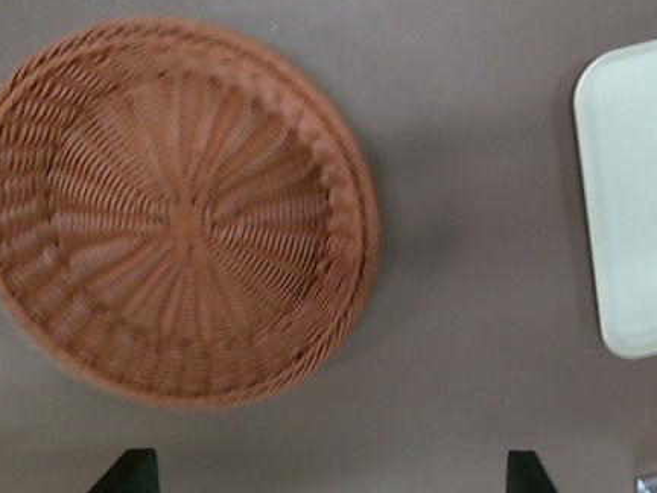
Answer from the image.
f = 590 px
- what is distance of point (x=630, y=168) to the camera
(1) 38.2in
(2) 18.2in
- (2) 18.2in
- Of the two, point (x=108, y=438) and point (x=14, y=96), which one is farther back?
(1) point (x=108, y=438)
(2) point (x=14, y=96)
- (1) point (x=108, y=438)
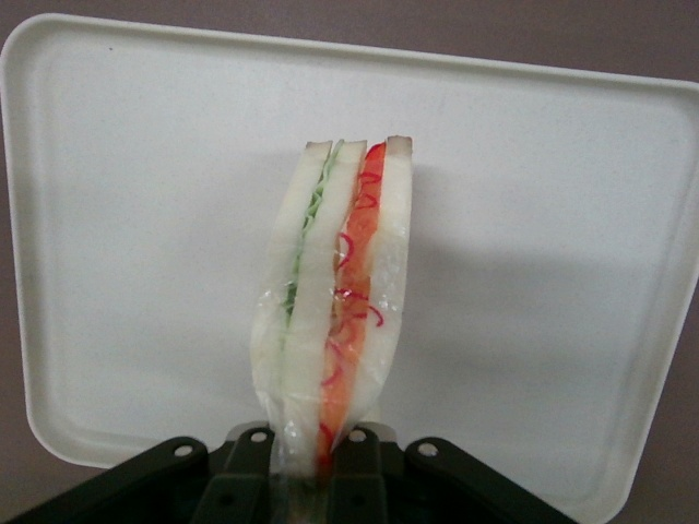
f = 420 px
- what is distance of point (x=543, y=133) to the camera
(1) 15.3in
(2) 4.9in
(3) 8.7in
(4) 2.8in
- (3) 8.7in
- Of the two, point (x=469, y=222) and point (x=259, y=390), which one is farther back?
(1) point (x=469, y=222)
(2) point (x=259, y=390)
- (1) point (x=469, y=222)
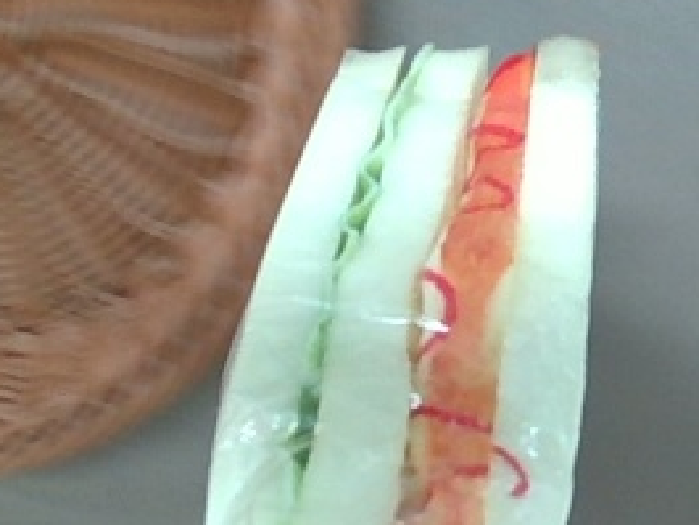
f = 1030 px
- what is distance of point (x=336, y=9) to the camera
(1) 5.1in
(2) 24.4in
(3) 53.5in
(4) 11.2in
- (4) 11.2in
- Of the two, point (x=510, y=360) and point (x=644, y=463), which one is farther back?
(1) point (x=644, y=463)
(2) point (x=510, y=360)
- (1) point (x=644, y=463)
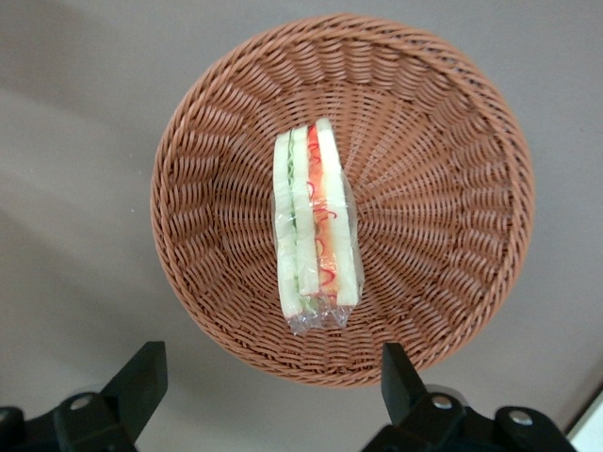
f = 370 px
- what is distance of point (x=537, y=346) to the camera
(1) 22.6in
(2) 13.9in
- (2) 13.9in
- Of the two, point (x=568, y=417) and point (x=412, y=395), which one is farther back?
(1) point (x=412, y=395)
(2) point (x=568, y=417)
- (2) point (x=568, y=417)
